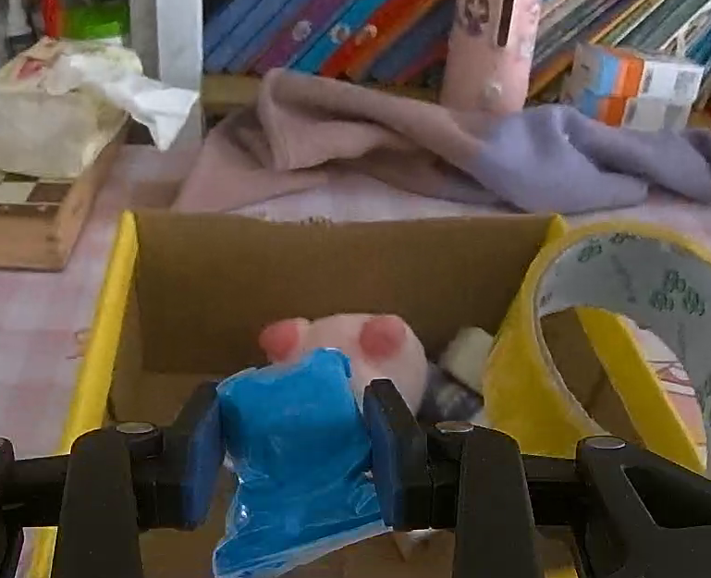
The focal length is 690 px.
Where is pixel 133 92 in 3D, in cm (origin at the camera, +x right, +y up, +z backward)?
(-15.7, 13.8, -45.8)

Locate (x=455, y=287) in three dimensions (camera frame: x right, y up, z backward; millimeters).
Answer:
(56, 1, -385)

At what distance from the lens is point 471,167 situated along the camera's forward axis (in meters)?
0.57

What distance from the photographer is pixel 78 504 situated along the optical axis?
0.253 feet

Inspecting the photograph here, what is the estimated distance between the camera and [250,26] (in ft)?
2.18

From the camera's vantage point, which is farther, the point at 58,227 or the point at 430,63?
the point at 430,63

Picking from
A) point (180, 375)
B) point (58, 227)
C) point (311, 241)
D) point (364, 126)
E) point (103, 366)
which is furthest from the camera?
point (364, 126)

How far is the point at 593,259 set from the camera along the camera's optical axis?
19.5cm

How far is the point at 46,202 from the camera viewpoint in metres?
0.46

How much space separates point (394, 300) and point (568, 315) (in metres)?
0.10

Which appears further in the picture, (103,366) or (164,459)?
(103,366)

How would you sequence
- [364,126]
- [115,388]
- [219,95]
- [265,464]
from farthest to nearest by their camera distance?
[219,95] > [364,126] > [115,388] > [265,464]

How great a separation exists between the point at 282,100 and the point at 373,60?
154 millimetres

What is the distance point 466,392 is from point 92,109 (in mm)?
317

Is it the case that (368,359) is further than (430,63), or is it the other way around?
(430,63)

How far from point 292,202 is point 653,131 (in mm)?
412

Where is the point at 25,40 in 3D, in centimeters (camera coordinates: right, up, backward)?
(-38.1, 28.4, -69.6)

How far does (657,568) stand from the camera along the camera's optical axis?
66 millimetres

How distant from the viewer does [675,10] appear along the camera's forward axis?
670 mm

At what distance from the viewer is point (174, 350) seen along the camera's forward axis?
0.39 meters

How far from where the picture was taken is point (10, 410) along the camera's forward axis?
36.5 centimetres

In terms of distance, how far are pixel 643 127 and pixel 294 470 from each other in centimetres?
68.0

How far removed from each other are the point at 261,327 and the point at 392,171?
0.27 metres
